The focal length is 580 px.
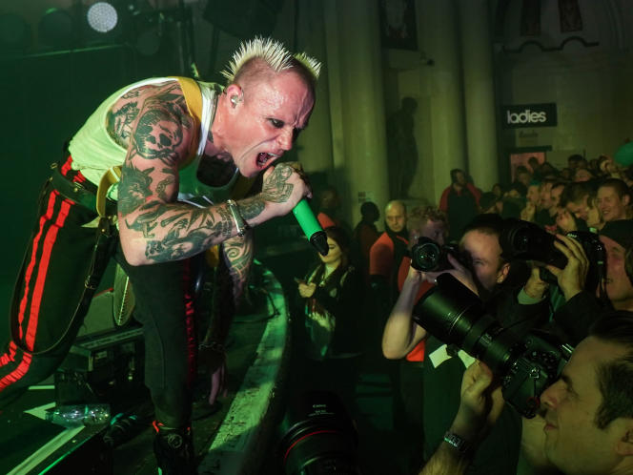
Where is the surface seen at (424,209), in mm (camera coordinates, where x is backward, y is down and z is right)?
(-4435, -218, 841)

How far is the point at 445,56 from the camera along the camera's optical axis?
1392cm

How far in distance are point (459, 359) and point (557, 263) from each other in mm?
679

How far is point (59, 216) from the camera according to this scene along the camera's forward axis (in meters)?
2.33

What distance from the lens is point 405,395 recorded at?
3.82 meters

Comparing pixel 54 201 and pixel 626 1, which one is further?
pixel 626 1

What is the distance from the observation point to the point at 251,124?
1973 mm

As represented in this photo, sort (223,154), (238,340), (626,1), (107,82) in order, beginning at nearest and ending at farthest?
1. (223,154)
2. (238,340)
3. (107,82)
4. (626,1)

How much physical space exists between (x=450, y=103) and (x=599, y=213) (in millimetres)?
10591

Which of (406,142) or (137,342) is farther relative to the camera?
(406,142)

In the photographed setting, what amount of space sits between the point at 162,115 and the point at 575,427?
4.76 ft

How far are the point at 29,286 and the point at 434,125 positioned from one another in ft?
42.8

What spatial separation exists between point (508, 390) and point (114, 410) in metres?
2.36

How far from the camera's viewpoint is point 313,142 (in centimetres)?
1358

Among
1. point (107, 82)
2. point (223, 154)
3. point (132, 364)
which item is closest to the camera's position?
point (223, 154)

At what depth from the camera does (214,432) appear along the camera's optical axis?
8.92 feet

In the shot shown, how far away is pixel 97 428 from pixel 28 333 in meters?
0.63

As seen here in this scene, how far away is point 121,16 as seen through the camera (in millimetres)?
10016

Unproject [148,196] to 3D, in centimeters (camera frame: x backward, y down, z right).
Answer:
(-174, -12, -50)

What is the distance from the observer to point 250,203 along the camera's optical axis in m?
1.82

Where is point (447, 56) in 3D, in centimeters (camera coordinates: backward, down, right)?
(-1392, -440, 320)

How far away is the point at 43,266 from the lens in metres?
2.34

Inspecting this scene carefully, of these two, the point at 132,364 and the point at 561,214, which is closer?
the point at 132,364
